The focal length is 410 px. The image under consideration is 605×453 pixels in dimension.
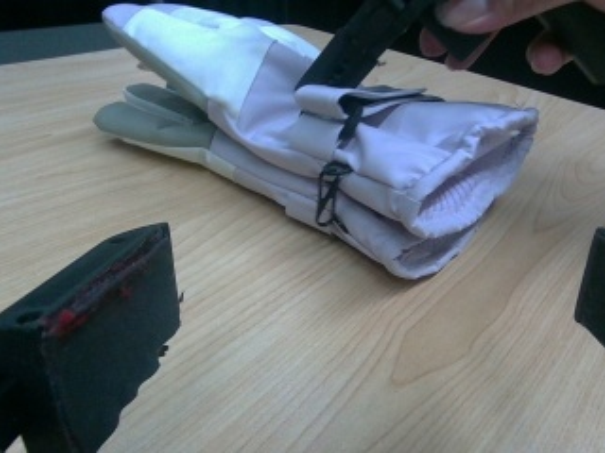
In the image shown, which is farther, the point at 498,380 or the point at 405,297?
the point at 405,297

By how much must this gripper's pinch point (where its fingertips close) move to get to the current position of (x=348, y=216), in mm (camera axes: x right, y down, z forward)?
(1, -12, 71)

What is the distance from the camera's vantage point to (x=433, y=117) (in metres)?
0.175

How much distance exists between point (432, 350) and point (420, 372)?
0.46 inches

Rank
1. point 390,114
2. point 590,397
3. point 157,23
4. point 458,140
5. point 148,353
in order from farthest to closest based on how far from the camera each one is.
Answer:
point 157,23 → point 390,114 → point 458,140 → point 590,397 → point 148,353

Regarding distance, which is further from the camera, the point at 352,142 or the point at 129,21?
the point at 129,21

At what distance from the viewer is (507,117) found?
6.73 inches

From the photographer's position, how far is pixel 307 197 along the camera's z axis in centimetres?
20.4

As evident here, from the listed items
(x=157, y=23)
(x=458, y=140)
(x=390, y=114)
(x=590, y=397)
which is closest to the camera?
(x=590, y=397)

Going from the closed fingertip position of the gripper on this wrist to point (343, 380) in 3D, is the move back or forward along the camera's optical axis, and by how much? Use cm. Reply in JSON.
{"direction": "forward", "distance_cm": 3.0}

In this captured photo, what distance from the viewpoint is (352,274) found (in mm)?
185

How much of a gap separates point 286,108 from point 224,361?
131 mm

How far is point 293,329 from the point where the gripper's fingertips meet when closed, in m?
0.062

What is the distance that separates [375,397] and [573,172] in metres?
0.224

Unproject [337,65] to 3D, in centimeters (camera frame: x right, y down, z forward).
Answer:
(1.7, -7.5, 19.0)

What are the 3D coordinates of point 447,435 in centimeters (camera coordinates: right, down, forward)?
(4.6, 6.6, 12.6)

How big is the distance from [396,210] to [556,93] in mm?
377

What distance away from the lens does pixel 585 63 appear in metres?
0.173

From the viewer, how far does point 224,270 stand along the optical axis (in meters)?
0.187

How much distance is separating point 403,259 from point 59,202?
7.20 inches

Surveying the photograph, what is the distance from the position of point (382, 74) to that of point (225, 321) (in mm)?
349

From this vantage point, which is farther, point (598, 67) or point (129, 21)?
point (129, 21)

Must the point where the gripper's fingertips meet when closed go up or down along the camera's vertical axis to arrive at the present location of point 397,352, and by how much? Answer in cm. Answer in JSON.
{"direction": "down", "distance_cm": 4.0}

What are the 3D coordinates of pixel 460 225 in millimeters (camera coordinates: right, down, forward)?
(70, 0, 175)

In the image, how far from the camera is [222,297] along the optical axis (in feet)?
0.571

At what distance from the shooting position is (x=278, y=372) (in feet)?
0.477

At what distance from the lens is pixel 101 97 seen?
358 mm
